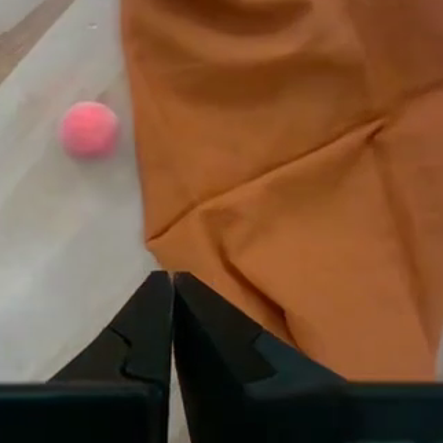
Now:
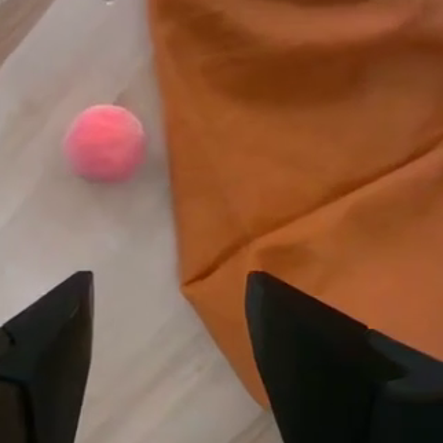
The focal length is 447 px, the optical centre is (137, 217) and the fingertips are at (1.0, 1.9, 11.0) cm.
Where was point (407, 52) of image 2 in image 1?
[310, 68]
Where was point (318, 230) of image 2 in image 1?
[247, 198]
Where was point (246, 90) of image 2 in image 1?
[194, 93]
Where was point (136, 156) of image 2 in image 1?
[112, 140]
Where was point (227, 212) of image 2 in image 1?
[180, 184]
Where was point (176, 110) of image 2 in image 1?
[142, 107]
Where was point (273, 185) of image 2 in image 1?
[213, 164]
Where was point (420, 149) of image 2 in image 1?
[323, 141]
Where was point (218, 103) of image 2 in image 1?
[172, 102]
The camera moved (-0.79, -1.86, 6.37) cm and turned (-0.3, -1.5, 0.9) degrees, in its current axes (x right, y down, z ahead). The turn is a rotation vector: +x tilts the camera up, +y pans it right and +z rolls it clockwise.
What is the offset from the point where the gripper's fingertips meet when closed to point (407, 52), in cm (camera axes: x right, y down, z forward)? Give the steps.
Match in image 1: (310, 68)
Lens distortion: small
Corrected for the turn = (310, 68) rotated by (0.3, 1.5, -0.9) degrees = (321, 61)
Parallax in x = 321 - 407 = -86 px
Pixels from centre = 321 - 137 = 184 px
Depth = (focal length · move right - pixels from centre · move ahead) / parallax = (447 · (-0.79) - 184 · 6.37) / (-86) = (-353.13 - 1172.08) / (-86) = -1525.21 / (-86) = 17.7 cm
Right of the camera = (x - centre x) · depth / focal length = (407 - 137) · 17.7 / 447 = 10.7 cm
Down from the camera = (y - centre y) · depth / focal length = (52 - 217) · 17.7 / 447 = -6.5 cm
From the fingertips = (right, down, depth) - fingertips = (10.7, -6.5, 17.7) - (1.0, 1.9, 11.0) = (9.7, -8.4, 6.7) cm
Would closing now pinch that exact spot? no
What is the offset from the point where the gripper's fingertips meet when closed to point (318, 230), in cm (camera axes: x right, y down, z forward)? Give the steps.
Match in image 1: (247, 198)
Lens distortion: small
Corrected for the turn = (247, 198) rotated by (0.3, 1.5, -0.9) degrees = (259, 194)
Parallax in x = 259 - 318 = -59 px
Pixels from centre = 259 - 137 = 122 px
Depth = (focal length · move right - pixels from centre · move ahead) / parallax = (447 · (-0.79) - 122 · 6.37) / (-59) = (-353.13 - 777.14) / (-59) = -1130.27 / (-59) = 19.2 cm
Right of the camera = (x - centre x) · depth / focal length = (318 - 137) · 19.2 / 447 = 7.8 cm
Down from the camera = (y - centre y) · depth / focal length = (230 - 217) · 19.2 / 447 = 0.6 cm
From the fingertips = (right, down, depth) - fingertips = (7.8, 0.6, 19.2) - (1.0, 1.9, 11.0) = (6.8, -1.3, 8.2) cm
Would closing now pinch that exact spot? no
